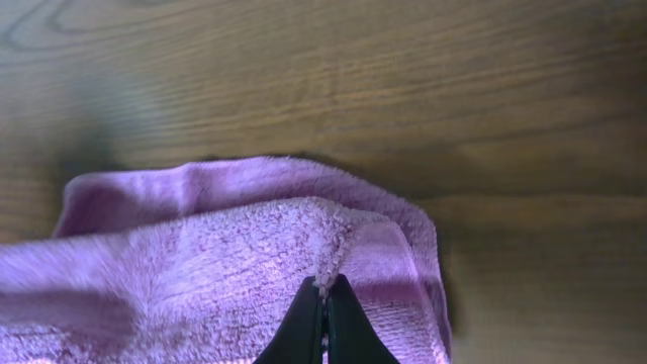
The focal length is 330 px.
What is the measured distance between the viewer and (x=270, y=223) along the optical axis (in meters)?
0.18

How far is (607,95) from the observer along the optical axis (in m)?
0.15

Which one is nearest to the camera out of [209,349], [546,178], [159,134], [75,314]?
[546,178]

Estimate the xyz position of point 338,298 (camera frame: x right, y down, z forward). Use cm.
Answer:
(0.4, 2.8, 7.7)

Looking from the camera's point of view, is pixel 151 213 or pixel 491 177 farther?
pixel 151 213

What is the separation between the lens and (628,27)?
0.513 ft

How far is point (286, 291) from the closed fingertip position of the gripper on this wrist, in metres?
0.08

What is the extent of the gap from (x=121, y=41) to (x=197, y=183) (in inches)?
7.29

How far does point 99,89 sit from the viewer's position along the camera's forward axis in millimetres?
296

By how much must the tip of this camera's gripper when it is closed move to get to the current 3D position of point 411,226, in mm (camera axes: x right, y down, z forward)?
(46, -11, 71)

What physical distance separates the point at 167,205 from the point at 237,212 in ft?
0.22

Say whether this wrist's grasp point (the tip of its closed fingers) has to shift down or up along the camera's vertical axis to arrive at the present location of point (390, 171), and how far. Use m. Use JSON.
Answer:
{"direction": "up", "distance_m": 0.040}

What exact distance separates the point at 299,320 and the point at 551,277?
0.13 metres

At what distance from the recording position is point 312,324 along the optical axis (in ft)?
0.22

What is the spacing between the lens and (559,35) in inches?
6.56

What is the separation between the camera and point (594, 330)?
0.438ft

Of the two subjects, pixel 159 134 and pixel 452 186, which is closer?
pixel 452 186

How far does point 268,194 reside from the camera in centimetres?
20.3

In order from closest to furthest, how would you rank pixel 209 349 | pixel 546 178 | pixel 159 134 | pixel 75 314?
pixel 546 178 < pixel 209 349 < pixel 75 314 < pixel 159 134

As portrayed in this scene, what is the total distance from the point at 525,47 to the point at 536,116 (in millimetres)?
40

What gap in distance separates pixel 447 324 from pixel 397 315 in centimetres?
2.3

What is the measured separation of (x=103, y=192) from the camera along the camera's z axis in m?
0.25

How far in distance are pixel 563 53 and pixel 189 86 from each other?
0.24 m

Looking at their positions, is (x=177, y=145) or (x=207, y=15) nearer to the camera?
(x=177, y=145)

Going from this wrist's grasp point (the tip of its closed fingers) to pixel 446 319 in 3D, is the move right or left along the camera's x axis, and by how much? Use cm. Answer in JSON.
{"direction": "right", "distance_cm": 5.9}

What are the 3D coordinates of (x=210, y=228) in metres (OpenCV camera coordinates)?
(-0.066, 0.028, 0.197)

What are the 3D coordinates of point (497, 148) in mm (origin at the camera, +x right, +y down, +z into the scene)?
(89, -16, 164)
